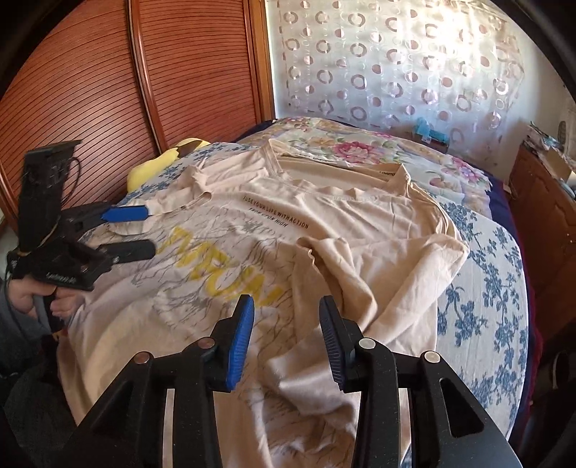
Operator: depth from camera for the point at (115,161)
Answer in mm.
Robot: 637 millimetres or so.
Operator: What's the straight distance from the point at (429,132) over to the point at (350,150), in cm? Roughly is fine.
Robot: Roughly 100 centimetres in a straight line.
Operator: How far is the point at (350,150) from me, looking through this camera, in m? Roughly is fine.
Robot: Its depth is about 1.06 metres.
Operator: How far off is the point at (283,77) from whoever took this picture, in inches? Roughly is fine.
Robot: That's 71 inches.
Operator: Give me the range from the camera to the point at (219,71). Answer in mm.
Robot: The point at (219,71) sits about 834 millimetres away.
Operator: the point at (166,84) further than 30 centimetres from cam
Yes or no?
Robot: Yes
